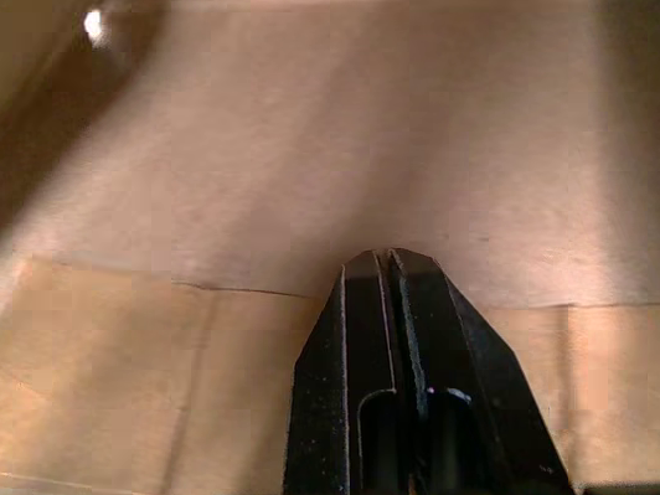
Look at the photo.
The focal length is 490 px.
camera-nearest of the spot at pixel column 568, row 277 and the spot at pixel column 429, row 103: The spot at pixel column 568, row 277
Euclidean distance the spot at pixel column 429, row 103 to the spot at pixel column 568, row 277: 5 centimeters
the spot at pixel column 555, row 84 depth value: 12 centimeters
